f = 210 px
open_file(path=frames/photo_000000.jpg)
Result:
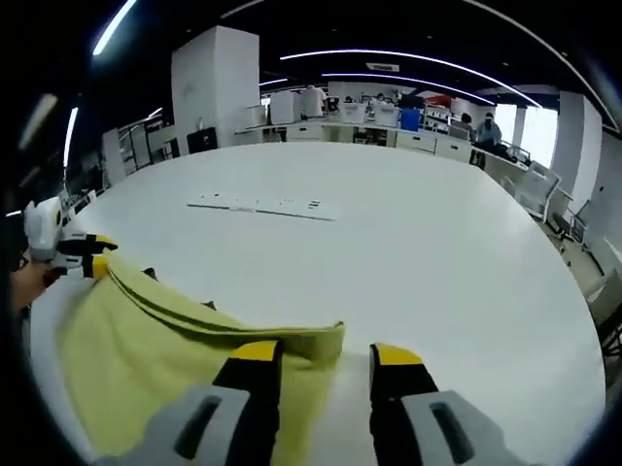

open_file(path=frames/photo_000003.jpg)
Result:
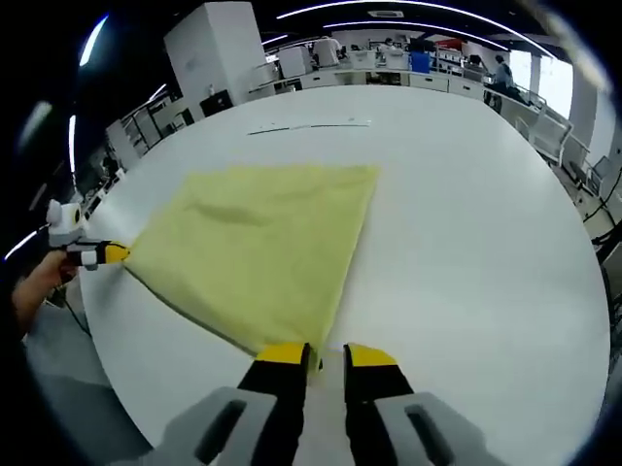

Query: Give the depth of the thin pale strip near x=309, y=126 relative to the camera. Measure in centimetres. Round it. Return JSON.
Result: {"result_cm": 38}
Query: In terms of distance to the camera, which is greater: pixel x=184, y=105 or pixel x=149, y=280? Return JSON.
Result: {"result": "pixel x=184, y=105"}
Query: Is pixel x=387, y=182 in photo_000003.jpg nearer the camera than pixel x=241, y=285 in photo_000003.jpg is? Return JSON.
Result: {"result": false}
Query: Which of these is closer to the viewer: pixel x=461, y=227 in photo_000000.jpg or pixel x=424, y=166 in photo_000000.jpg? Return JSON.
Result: {"result": "pixel x=461, y=227 in photo_000000.jpg"}
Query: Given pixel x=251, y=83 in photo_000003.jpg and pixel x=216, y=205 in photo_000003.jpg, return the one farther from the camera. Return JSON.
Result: {"result": "pixel x=251, y=83 in photo_000003.jpg"}
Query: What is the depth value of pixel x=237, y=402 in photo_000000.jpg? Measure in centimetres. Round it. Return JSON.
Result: {"result_cm": 5}
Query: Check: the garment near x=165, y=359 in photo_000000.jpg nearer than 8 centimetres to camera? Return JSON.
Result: {"result": false}
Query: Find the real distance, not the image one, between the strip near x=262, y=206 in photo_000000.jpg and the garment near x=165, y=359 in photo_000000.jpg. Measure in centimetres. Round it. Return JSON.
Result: {"result_cm": 25}
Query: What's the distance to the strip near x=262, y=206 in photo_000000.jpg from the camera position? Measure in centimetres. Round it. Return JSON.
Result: {"result_cm": 30}
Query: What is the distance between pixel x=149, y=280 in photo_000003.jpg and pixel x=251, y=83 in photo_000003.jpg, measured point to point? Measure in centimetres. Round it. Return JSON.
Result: {"result_cm": 281}
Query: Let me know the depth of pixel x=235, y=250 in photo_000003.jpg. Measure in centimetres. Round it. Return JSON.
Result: {"result_cm": 18}
